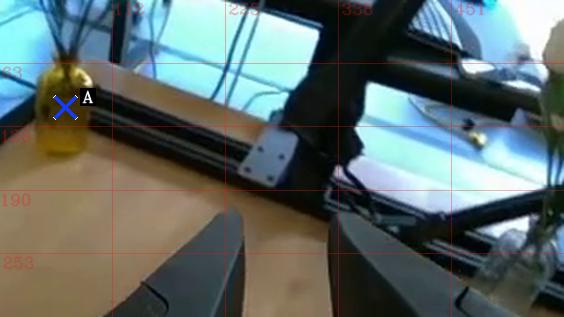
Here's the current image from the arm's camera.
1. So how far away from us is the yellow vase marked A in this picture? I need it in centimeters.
70.3 cm
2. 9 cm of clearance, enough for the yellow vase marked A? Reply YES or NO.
YES
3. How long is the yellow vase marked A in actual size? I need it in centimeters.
12.6 cm
